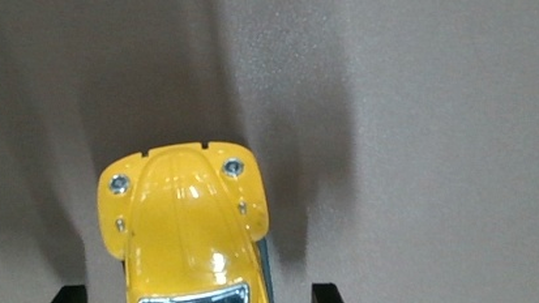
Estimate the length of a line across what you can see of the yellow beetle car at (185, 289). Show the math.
True size ≈ 4.0 cm
Endpoints: (126, 296), (269, 280)
Size in the image = √((269 - 126)² + (296 - 280)²) = 144 px
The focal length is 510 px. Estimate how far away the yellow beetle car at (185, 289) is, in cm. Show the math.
Distance = focal length · true size / size in the image = 510 · 4.0 / 144 = 14.2 cm
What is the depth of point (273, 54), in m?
0.142
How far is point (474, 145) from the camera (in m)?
0.156
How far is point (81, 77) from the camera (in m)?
0.141
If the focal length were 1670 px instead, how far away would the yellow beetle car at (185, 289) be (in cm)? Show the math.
Distance = focal length · true size / size in the image = 1670 · 4.0 / 144 = 46.4 cm
